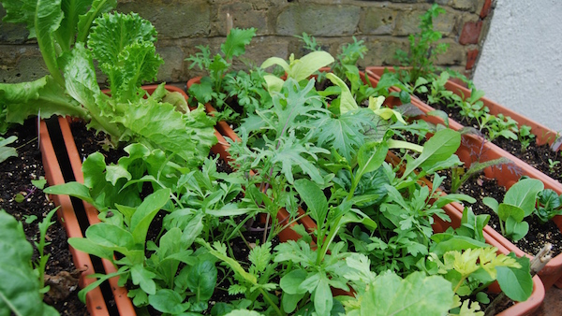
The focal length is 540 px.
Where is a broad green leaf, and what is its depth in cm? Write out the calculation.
Position in the image: (118, 35)
Endpoints: (88, 46), (150, 22)
Apparent size = sqrt((150 - 88)^2 + (46 - 22)^2) = 66 px
Real size: about 10.4 cm
Distance from the camera = focal length * real size / apparent size = 540 * 10.4 / 66 = 85.1 cm
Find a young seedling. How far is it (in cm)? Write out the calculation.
Position in the image: (472, 171)
Endpoints: (451, 181), (506, 158)
Apparent size = sqrt((506 - 451)^2 + (181 - 158)^2) = 60 px
Real size: about 10.6 cm
Distance from the camera = focal length * real size / apparent size = 540 * 10.6 / 60 = 95.4 cm
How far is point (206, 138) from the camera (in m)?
0.881
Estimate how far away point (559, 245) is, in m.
0.905
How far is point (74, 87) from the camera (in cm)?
83.4
